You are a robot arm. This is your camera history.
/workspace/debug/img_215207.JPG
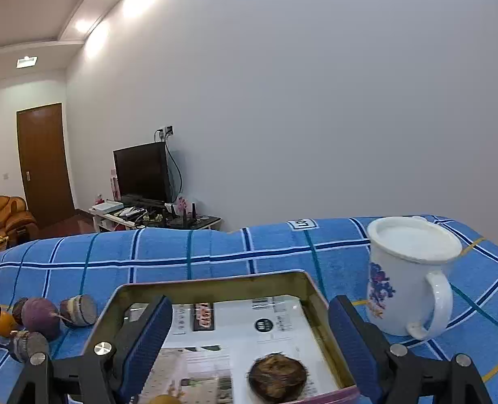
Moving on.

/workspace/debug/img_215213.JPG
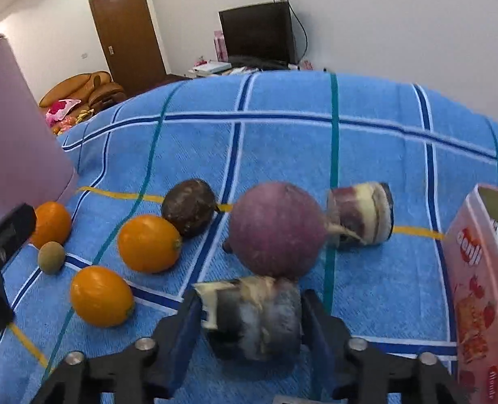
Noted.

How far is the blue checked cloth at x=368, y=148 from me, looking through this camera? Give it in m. 0.17 meters
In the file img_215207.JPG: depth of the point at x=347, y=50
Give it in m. 0.96 meters
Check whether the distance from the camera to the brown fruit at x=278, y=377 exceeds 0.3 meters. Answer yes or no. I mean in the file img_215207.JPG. no
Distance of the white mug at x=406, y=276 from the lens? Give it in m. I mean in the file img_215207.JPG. 0.17 meters
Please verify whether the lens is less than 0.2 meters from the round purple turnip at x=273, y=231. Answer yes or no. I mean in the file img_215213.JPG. yes
